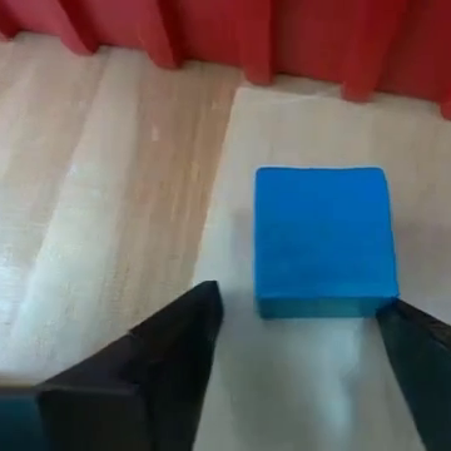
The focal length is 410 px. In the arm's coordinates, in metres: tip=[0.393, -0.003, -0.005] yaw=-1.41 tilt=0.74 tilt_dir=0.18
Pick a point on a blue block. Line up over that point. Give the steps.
Blue block: at (325, 238)
Going straight down, the gripper lands at: (294, 299)
Error right in the image: about 0.007 m
Error up in the image: about 0.009 m
Image right, in the arm's axes = (cos(yaw), sin(yaw)) = (cos(-1.41), sin(-1.41)) = (0.160, -0.987)
Image up, in the arm's axes = (-sin(yaw), cos(yaw)) = (0.987, 0.160)
Move = error right * image right + error up * image up = 0.007 * (0.160, -0.987) + 0.009 * (0.987, 0.160) = (0.010, -0.005) m
New position = tip + move = (0.393, -0.003) + (0.010, -0.005) = (0.403, -0.008) m
Distance to move = sqrt(0.010^2 + (-0.005)^2) = 0.011 m
Lined up already (within 0.02 m)? 0.011 < 0.02, so yes
